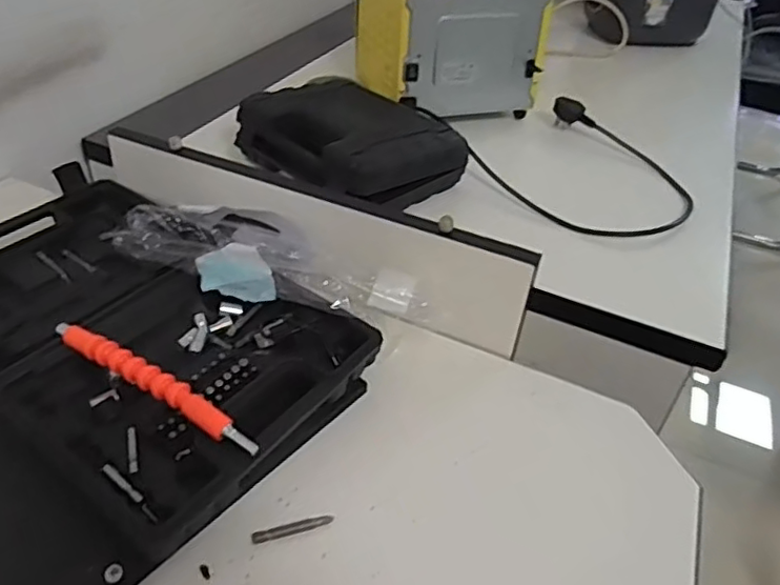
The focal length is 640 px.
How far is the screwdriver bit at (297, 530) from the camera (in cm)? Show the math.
Edges: (250, 539), (334, 518)
True size ≈ 5.1 cm
Size in pixels = √((334 - 250)² + (539 - 518)²) = 87 px
Distance = focal length × true size / size in pixels = 640 × 5.1 / 87 = 37.5 cm
